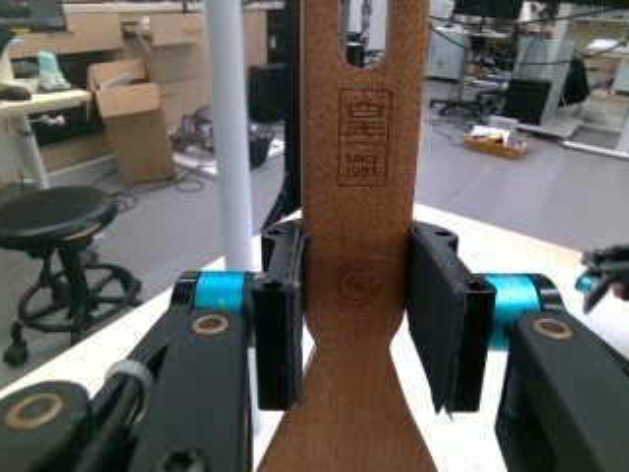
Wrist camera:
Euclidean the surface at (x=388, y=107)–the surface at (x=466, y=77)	4.95 meters
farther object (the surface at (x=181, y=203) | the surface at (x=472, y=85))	the surface at (x=472, y=85)
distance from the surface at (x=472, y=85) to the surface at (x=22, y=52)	3.93 meters
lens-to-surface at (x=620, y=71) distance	4.40 meters
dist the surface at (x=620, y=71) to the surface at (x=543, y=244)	4.97 meters
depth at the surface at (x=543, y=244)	0.68 meters
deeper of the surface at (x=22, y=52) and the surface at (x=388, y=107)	the surface at (x=22, y=52)
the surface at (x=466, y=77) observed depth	4.48 meters
